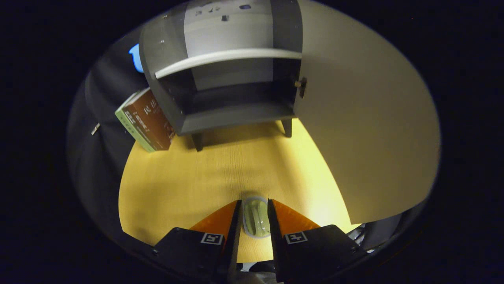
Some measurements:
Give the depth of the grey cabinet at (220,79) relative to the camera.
49.5 centimeters.
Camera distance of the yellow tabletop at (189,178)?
33.8 centimeters.
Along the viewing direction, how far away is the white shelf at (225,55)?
20.7 centimeters.
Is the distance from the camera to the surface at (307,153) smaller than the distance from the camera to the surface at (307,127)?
Nope.
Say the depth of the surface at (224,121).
35.4 centimeters.
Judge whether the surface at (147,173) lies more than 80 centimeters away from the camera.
Nope.
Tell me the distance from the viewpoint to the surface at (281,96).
41.8 centimeters.
